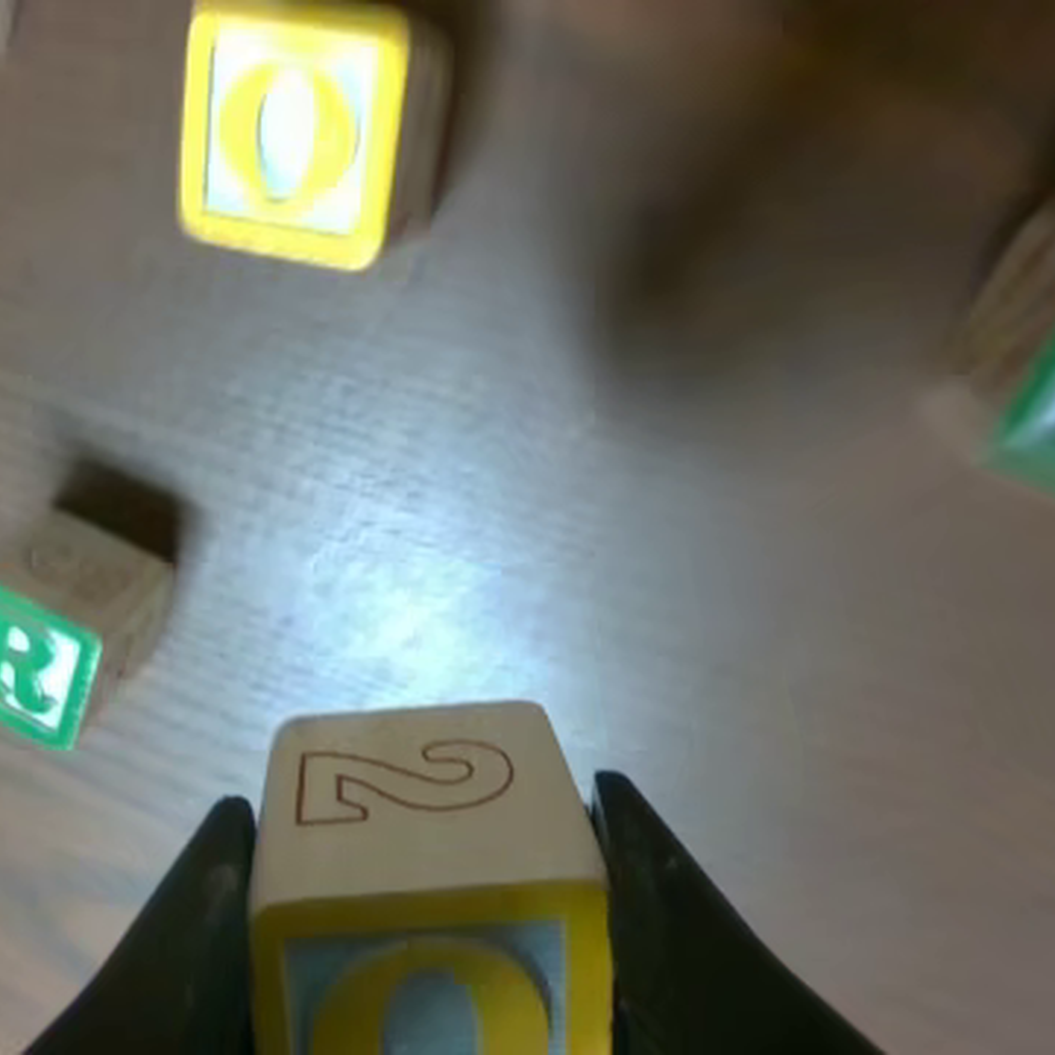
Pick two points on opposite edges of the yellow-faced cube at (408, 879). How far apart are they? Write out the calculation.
True size: about 2.8 cm
Edges: (253, 879), (605, 879)
Apparent size = 605 - 253 = 352 px
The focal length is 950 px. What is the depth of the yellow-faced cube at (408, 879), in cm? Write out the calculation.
Depth = focal length * true size / apparent size = 950 * 2.8 / 352 = 7.6 cm
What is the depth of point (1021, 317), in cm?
12.4
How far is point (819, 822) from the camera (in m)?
0.180
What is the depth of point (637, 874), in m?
0.073
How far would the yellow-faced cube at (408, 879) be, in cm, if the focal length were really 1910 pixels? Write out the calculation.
Depth = focal length * true size / apparent size = 1910 * 2.8 / 352 = 15.2 cm
